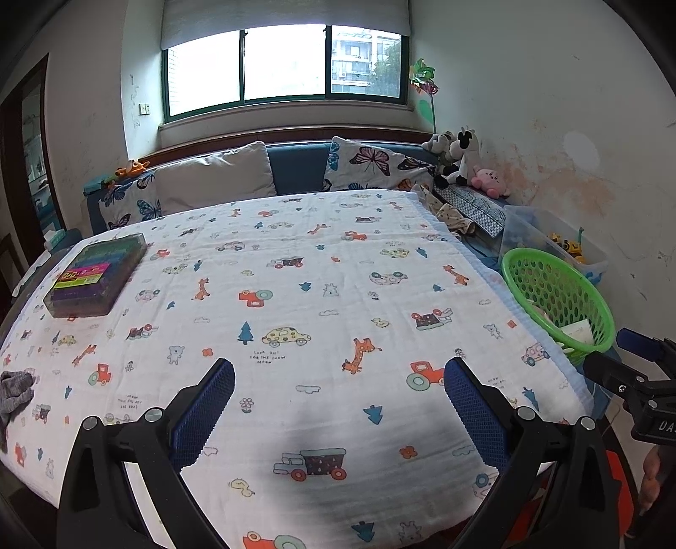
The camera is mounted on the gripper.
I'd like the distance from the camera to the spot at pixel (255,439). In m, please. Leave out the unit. 0.181
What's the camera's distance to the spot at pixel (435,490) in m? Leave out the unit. 0.144
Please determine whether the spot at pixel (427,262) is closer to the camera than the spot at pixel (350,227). yes
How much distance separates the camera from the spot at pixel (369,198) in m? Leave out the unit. 0.622
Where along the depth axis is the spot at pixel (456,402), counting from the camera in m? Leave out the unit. 0.096
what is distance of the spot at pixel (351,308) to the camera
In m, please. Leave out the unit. 0.309
